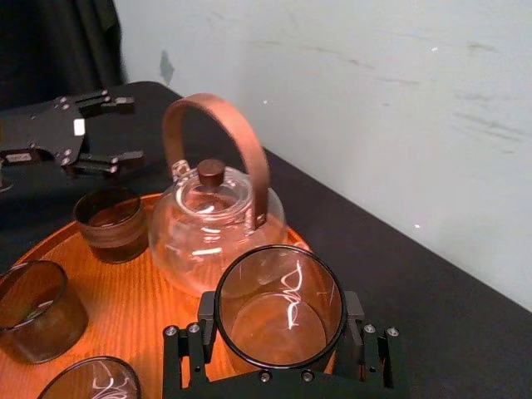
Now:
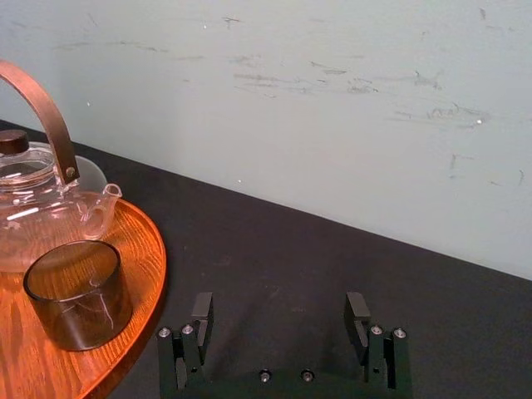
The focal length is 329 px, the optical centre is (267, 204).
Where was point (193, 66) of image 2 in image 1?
[401, 91]
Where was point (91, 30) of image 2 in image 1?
[289, 31]
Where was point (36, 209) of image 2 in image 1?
[220, 250]
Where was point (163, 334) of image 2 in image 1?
on the gripper
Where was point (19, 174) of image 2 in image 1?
[212, 210]
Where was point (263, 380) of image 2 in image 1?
on the gripper
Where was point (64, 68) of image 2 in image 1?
[250, 63]
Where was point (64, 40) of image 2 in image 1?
[257, 36]
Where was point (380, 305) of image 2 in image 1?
out of view
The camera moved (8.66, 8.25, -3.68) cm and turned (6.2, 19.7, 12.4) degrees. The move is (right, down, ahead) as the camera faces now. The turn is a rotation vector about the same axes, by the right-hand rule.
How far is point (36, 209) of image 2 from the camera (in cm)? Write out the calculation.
Same point in image 1: (220, 250)
Lens distortion: small
With the camera's turn undone = (220, 250) rotated by (-6.2, -19.7, -12.4) degrees = (109, 318)
Shift in y = 318 − 209 = 109 px
Pixels from centre = 318 − 204 = 114 px
Depth = (focal length × move down − pixels from centre × move ahead) / shift = (329 × 8.25 − 114 × (-3.68)) / 109 = (2714.25 − (-419.52)) / 109 = 3133.77 / 109 = 28.8 cm
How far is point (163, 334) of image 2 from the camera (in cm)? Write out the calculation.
Same point in image 1: it moves with the camera, so can't triangulate
Depth by eye ≈ 15.0 cm
